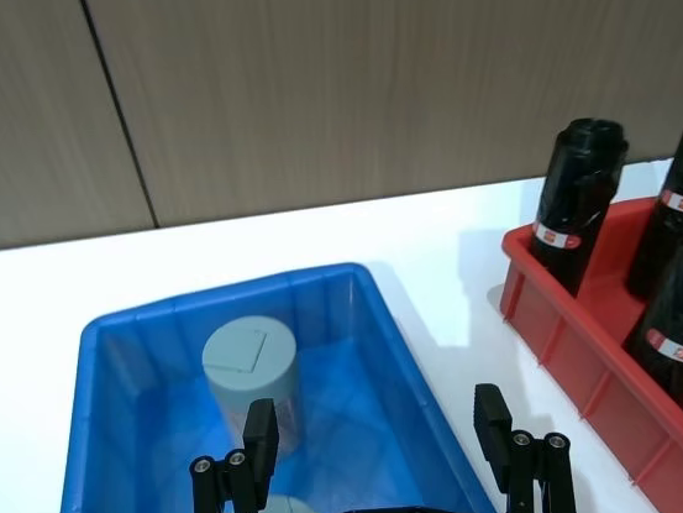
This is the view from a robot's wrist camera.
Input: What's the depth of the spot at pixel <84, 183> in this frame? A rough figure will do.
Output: Seen from the camera, the spot at pixel <84, 183> lies at a depth of 42 cm.
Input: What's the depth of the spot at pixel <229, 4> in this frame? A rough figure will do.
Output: Seen from the camera, the spot at pixel <229, 4> lies at a depth of 36 cm.
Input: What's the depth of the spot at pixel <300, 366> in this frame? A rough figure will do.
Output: Seen from the camera, the spot at pixel <300, 366> lies at a depth of 34 cm.
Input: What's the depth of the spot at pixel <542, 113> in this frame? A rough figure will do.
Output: Seen from the camera, the spot at pixel <542, 113> lies at a depth of 49 cm.
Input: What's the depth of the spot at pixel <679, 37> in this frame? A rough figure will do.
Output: Seen from the camera, the spot at pixel <679, 37> lies at a depth of 47 cm.
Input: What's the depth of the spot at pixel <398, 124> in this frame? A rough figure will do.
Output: Seen from the camera, the spot at pixel <398, 124> lies at a depth of 46 cm.
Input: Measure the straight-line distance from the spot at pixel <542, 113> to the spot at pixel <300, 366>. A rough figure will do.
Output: The spot at pixel <542, 113> and the spot at pixel <300, 366> sit about 35 cm from each other.
